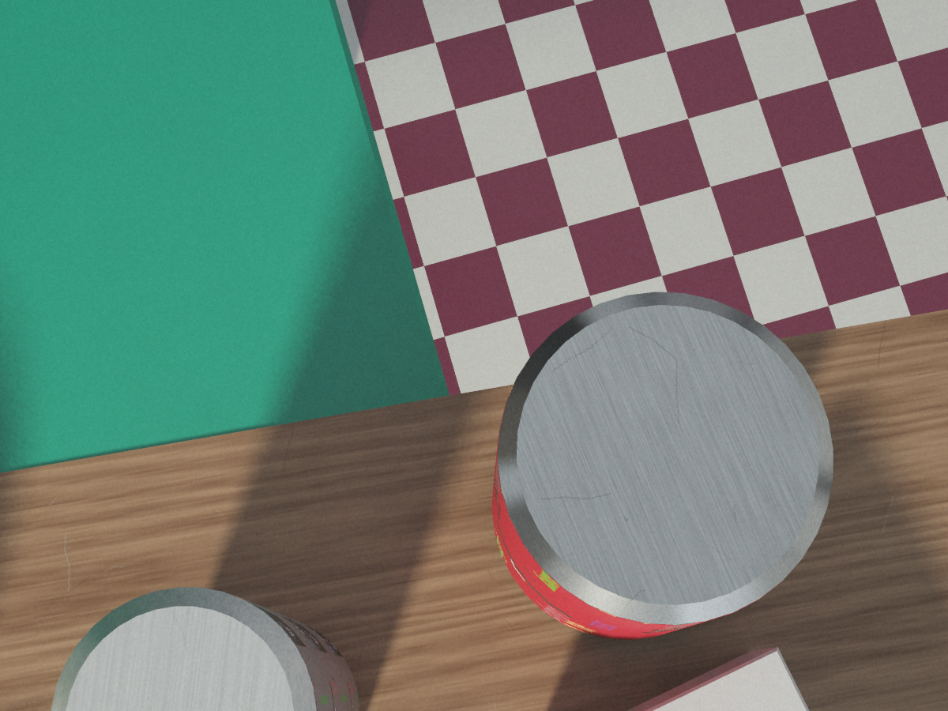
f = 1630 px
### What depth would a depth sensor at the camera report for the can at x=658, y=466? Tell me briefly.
I'd say 35.4cm.

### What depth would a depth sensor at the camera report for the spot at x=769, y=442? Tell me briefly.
I'd say 35.5cm.

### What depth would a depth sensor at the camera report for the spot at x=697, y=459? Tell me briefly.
I'd say 35.4cm.

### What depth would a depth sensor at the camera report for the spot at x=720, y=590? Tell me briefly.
I'd say 34.8cm.

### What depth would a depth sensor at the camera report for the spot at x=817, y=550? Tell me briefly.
I'd say 46.0cm.

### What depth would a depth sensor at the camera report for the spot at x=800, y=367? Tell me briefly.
I'd say 36.1cm.

